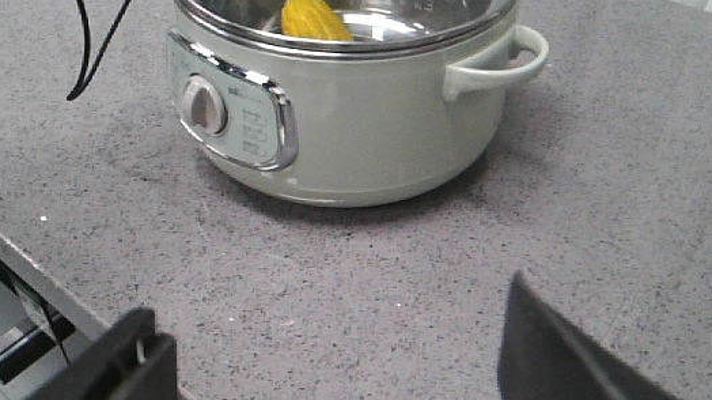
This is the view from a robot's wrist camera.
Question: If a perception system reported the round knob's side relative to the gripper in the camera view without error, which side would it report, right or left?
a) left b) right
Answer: a)

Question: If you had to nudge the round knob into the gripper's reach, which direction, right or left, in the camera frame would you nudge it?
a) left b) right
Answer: b)

